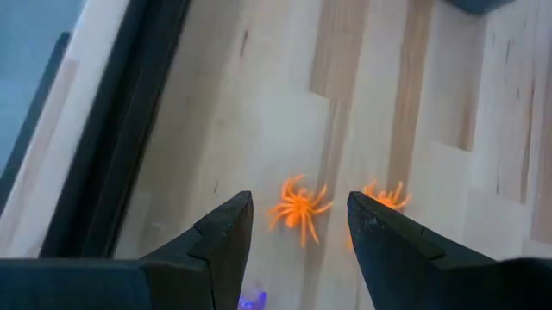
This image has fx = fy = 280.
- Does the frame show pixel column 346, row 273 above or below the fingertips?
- Below.
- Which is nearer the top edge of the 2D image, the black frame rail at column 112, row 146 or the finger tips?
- The black frame rail at column 112, row 146.
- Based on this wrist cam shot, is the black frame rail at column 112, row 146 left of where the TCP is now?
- Yes.
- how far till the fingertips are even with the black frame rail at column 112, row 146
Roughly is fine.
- 1 cm.
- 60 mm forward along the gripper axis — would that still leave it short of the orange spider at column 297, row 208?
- No.
